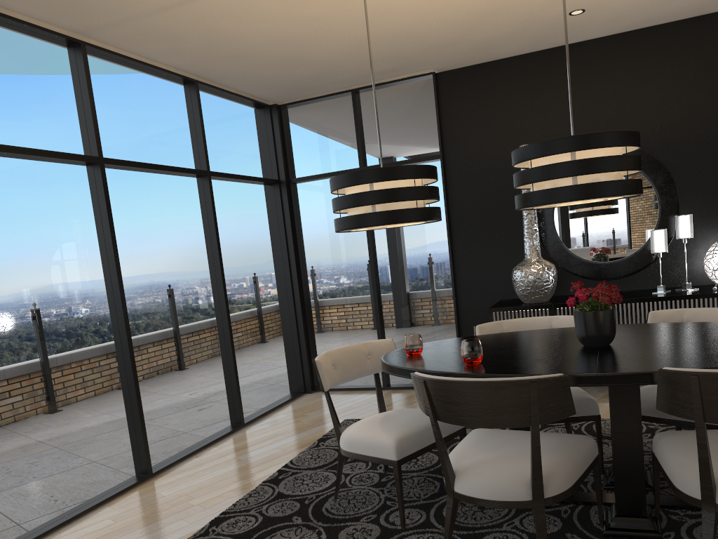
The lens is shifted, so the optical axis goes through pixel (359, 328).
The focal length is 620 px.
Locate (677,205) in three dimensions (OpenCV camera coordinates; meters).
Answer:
(2.43, -0.94, 4.73)

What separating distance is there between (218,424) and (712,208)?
4.11m

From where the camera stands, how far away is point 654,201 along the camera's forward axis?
4.79 metres

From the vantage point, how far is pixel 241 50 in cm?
417

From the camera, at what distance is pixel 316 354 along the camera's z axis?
607cm

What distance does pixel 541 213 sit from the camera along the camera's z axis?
509 cm

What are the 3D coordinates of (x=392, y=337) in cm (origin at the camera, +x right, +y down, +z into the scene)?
(31, 8, 576)

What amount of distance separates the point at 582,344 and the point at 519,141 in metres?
2.76

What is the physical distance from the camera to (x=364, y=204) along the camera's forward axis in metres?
2.86

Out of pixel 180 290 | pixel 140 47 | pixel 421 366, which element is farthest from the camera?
pixel 180 290

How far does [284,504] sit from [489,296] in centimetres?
284

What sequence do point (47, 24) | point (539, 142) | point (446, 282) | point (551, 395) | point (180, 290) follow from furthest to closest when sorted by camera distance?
1. point (446, 282)
2. point (180, 290)
3. point (47, 24)
4. point (539, 142)
5. point (551, 395)

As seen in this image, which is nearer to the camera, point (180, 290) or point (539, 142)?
point (539, 142)

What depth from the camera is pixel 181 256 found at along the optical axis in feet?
14.8

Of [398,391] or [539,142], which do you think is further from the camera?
[398,391]

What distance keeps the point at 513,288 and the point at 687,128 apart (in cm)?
175

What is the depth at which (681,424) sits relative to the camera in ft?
9.73

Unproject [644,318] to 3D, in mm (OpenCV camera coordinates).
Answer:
(2035, -70, 4408)

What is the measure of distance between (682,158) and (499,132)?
1404mm

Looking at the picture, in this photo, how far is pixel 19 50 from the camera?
11.0 feet

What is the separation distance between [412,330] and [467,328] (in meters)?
0.50

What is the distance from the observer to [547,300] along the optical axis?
4.81 metres

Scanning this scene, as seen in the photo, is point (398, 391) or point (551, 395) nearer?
point (551, 395)
